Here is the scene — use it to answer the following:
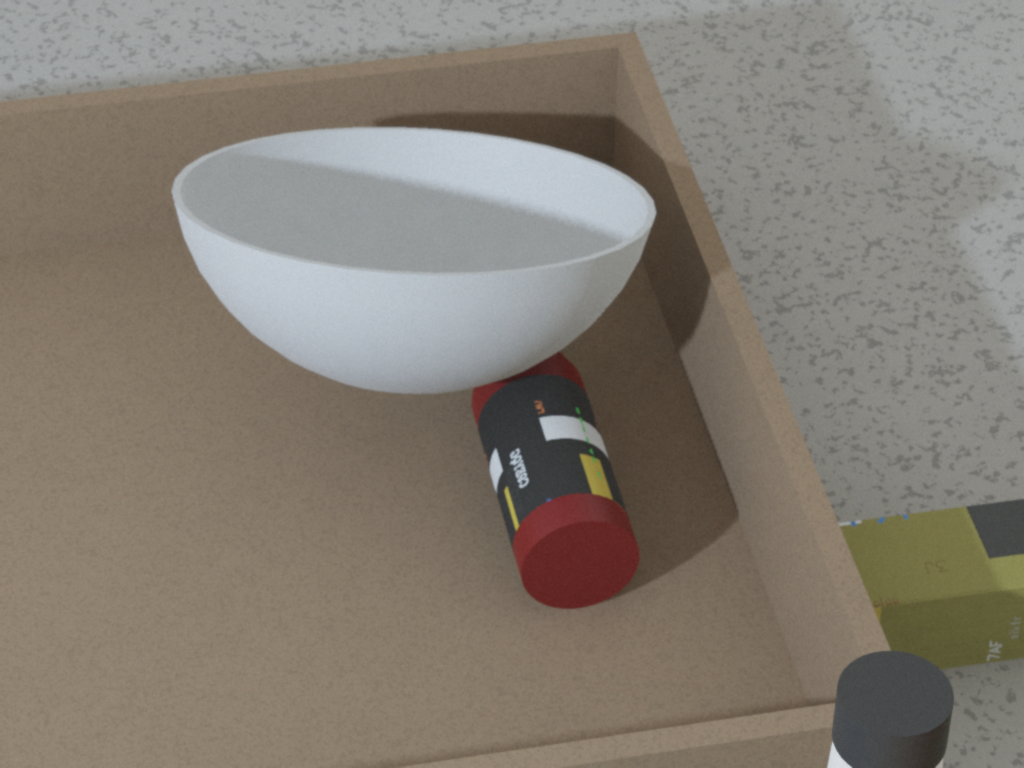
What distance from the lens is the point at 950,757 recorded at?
1046 millimetres

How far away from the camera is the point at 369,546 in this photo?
3.675ft

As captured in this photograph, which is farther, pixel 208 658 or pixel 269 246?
pixel 269 246

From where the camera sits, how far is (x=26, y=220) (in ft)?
4.08

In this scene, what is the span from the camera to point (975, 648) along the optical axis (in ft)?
3.52

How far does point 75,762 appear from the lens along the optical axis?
3.402ft

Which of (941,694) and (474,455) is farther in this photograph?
(474,455)

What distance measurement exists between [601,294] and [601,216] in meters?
0.09

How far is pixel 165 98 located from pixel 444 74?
0.386 feet

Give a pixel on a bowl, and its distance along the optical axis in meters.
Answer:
(411, 227), 1.189 meters

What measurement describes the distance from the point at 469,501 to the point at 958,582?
19.7cm

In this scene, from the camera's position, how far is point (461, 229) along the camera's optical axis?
1.19 metres

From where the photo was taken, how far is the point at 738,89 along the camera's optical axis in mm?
1353

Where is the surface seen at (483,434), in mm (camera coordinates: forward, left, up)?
(1130, 11, -19)

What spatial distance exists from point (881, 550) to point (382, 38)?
16.96 inches

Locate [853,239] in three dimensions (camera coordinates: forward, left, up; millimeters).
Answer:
(1270, -148, 62)

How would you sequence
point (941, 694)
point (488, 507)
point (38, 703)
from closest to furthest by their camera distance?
point (941, 694)
point (38, 703)
point (488, 507)

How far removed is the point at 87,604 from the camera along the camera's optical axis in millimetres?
1096
